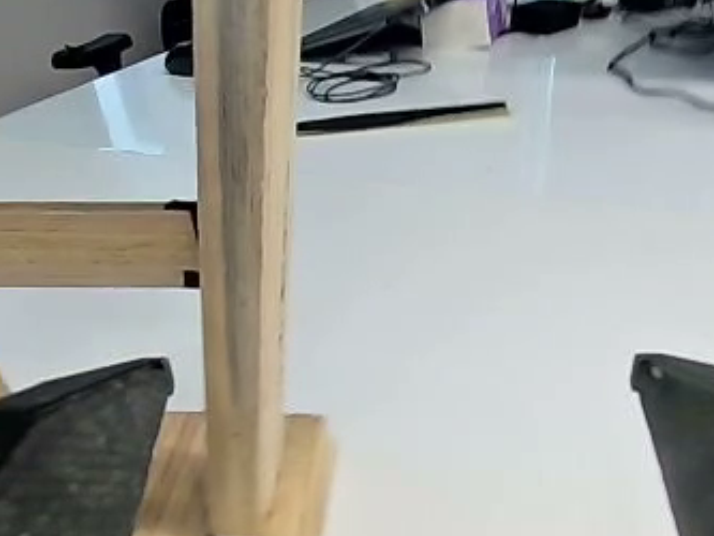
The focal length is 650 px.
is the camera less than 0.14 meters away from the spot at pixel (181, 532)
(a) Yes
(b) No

b

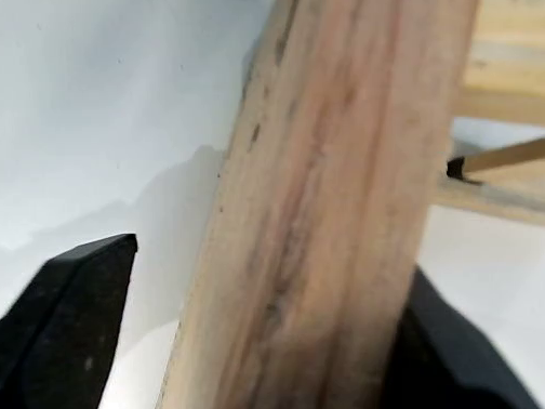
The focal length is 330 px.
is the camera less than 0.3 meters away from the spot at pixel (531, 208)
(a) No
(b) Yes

b

